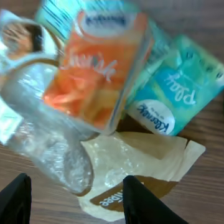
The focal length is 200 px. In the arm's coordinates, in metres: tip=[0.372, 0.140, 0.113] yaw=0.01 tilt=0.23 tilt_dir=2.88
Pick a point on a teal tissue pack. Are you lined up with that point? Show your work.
Teal tissue pack: at (177, 93)
Spot straight below the gripper: (109, 105)
Gap right in the image ≈ 0.055 m
Gap up in the image ≈ 0.023 m
Image right, in the arm's axes = (cos(yaw), sin(yaw)) = (cos(0.01), sin(0.01)) = (1.000, 0.010)
Image up, in the arm's axes = (-sin(yaw), cos(yaw)) = (-0.010, 1.000)
Move = gap right · image right + gap up · image up = 0.055 · (1.000, 0.010) + 0.023 · (-0.010, 1.000) = (0.055, 0.024) m
Target = tip + move = (0.372, 0.140) + (0.055, 0.024) = (0.427, 0.164) m
Length of the move = √(0.055² + 0.024²) = 0.060 m
Lined up (within 0.02 m)? 0.060 ≥ 0.02, so no
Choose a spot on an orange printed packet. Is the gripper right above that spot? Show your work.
Orange printed packet: at (93, 74)
Spot straight below the gripper: (109, 105)
Gap right in the image ≈ -0.004 m
Gap up in the image ≈ 0.043 m
Image right, in the arm's axes = (cos(yaw), sin(yaw)) = (cos(0.01), sin(0.01)) = (1.000, 0.010)
Image up, in the arm's axes = (-sin(yaw), cos(yaw)) = (-0.010, 1.000)
Move = gap right · image right + gap up · image up = -0.004 · (1.000, 0.010) + 0.043 · (-0.010, 1.000) = (-0.004, 0.043) m
Target = tip + move = (0.372, 0.140) + (-0.004, 0.043) = (0.368, 0.183) m
Length of the move = √((-0.004)² + 0.043²) = 0.043 m
Lined up (within 0.02 m)? 0.043 ≥ 0.02, so no
